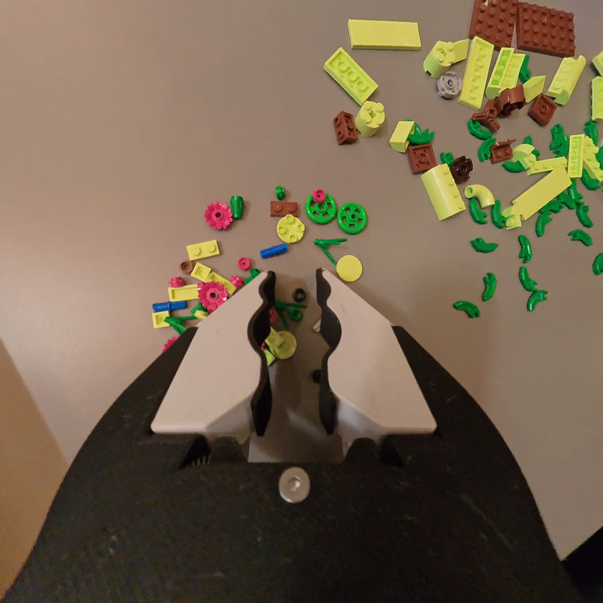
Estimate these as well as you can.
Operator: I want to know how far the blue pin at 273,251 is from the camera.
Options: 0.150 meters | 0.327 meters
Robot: 0.150 meters
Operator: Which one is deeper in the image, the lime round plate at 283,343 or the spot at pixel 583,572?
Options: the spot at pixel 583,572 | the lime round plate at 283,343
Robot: the spot at pixel 583,572
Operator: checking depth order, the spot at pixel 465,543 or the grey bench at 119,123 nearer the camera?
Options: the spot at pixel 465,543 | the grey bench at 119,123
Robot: the spot at pixel 465,543
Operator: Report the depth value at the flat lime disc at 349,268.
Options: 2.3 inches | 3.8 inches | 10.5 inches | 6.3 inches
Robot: 6.3 inches
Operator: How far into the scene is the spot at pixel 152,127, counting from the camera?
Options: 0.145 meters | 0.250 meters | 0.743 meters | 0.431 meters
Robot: 0.145 meters
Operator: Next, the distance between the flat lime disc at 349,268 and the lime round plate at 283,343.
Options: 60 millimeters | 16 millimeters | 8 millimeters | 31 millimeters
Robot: 60 millimeters
